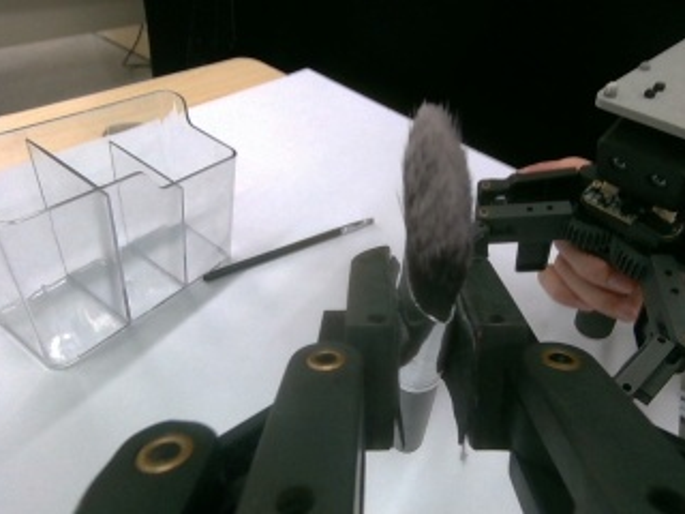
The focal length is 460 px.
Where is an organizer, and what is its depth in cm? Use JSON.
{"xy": [84, 198], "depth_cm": 19.5}
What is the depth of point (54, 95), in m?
1.275
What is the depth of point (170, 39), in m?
1.244
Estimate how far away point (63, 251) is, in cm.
20.2
